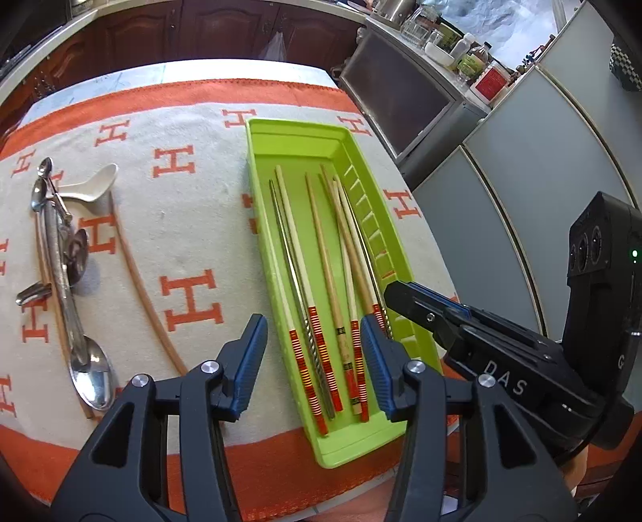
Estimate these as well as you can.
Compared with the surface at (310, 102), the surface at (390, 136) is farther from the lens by 39.2 cm.
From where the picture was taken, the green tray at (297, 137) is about 24.7 cm away.
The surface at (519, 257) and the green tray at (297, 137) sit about 53.1 cm from each other.
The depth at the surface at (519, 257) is 41.7 cm.
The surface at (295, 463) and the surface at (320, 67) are 124.1 cm apart.
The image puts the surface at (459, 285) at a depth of 57.9 cm.
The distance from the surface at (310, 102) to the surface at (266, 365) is 36.0 cm.
